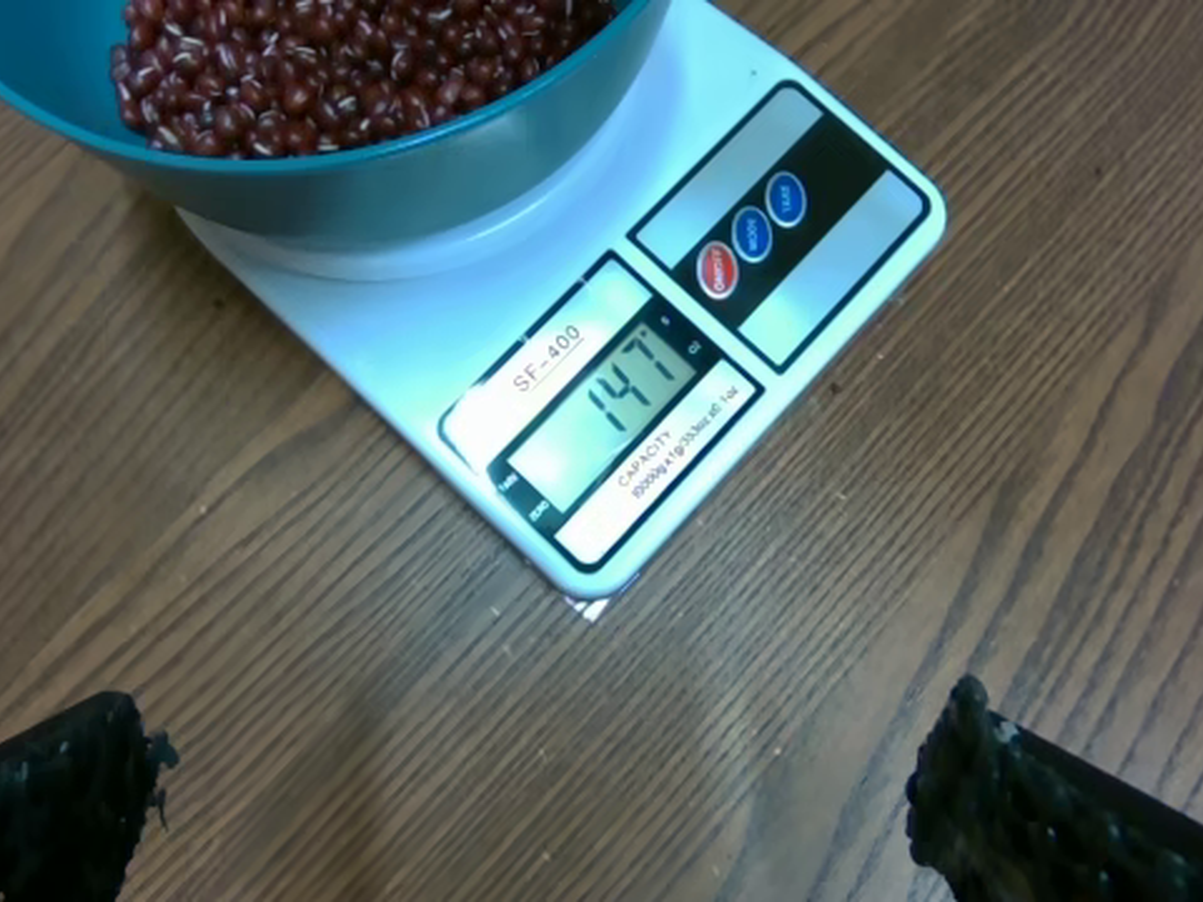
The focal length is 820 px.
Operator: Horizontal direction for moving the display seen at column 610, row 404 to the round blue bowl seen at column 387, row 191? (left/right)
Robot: Left.
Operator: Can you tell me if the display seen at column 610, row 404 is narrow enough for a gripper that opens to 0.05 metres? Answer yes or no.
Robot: Yes.
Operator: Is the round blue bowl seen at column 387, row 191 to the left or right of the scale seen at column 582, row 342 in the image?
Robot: Left.
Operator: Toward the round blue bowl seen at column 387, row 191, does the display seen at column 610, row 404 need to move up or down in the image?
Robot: Up.
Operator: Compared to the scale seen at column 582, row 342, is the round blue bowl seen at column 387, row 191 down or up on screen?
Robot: Up.
